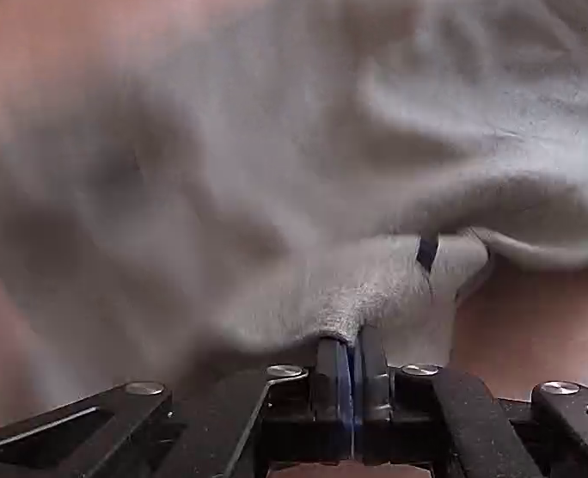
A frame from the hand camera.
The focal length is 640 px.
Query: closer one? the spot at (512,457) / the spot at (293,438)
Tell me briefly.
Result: That would be the spot at (512,457).
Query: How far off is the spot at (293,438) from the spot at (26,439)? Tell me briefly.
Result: My estimate is 3.9 cm.
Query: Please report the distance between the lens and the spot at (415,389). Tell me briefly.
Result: Somewhere near 9.8 cm.
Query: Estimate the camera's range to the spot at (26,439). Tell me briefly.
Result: 7.8 cm.
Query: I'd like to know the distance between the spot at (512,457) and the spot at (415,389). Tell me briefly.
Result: About 2.8 cm apart.
